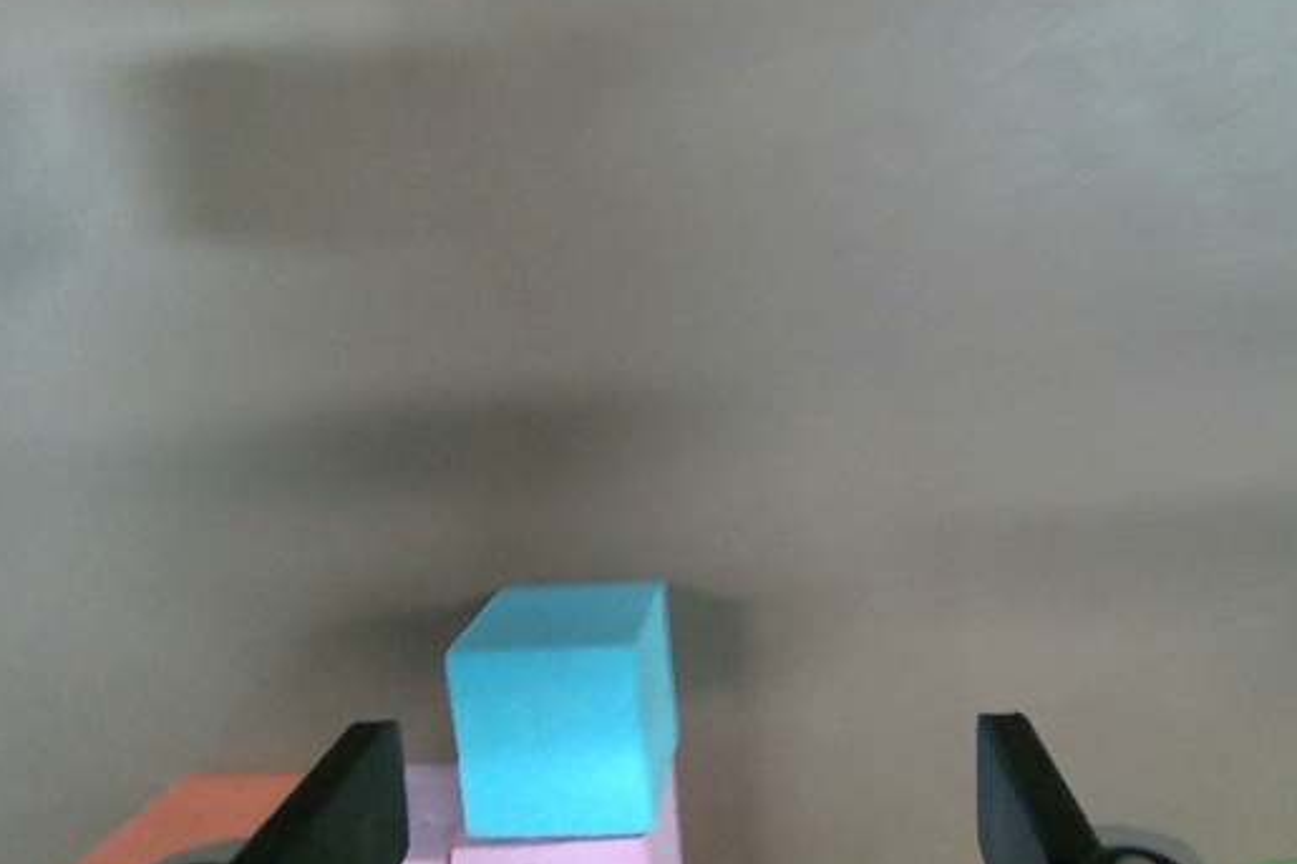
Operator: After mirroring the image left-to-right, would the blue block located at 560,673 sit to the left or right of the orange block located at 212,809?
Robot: left
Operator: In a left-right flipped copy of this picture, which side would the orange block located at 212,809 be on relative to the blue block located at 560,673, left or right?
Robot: right
